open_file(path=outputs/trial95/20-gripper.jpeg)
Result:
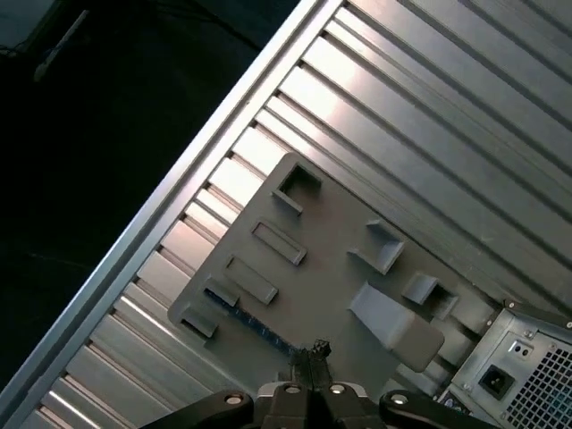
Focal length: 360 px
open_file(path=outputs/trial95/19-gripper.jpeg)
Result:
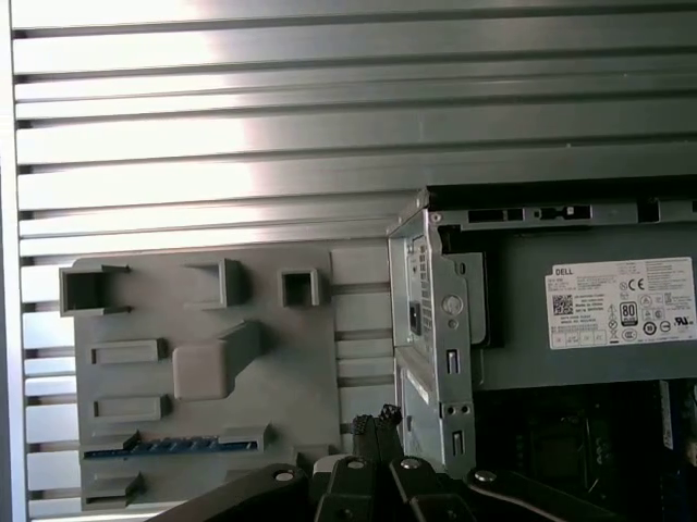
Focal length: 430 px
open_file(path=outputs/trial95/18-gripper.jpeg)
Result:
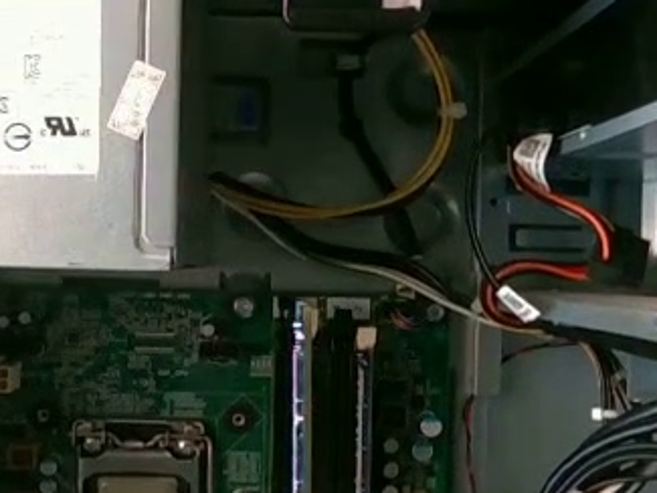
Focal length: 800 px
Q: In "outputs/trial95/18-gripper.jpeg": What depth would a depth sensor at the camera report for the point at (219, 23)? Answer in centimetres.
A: 31.7 cm.
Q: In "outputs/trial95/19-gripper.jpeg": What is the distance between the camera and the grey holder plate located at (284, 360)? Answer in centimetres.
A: 36.3 cm.
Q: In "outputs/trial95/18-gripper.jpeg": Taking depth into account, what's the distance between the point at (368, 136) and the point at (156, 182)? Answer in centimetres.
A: 17.0 cm.
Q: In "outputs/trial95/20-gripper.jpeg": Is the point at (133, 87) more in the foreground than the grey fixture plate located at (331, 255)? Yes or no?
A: No.
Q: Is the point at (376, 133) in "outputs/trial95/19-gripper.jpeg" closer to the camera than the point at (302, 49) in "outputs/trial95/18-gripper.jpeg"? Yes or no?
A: No.
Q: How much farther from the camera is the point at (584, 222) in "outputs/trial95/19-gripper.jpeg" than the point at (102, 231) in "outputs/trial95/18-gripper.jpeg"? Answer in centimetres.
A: 4.7 cm.
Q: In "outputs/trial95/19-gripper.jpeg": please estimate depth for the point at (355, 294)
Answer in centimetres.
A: 37.2 cm.
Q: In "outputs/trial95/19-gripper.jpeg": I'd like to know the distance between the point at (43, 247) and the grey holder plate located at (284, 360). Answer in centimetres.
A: 23.1 cm.
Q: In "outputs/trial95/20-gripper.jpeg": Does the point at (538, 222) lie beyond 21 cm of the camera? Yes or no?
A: Yes.
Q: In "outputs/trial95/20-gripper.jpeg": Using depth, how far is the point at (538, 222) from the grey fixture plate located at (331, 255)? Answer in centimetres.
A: 21.9 cm.
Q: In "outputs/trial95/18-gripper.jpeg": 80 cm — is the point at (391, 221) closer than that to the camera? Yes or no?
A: Yes.
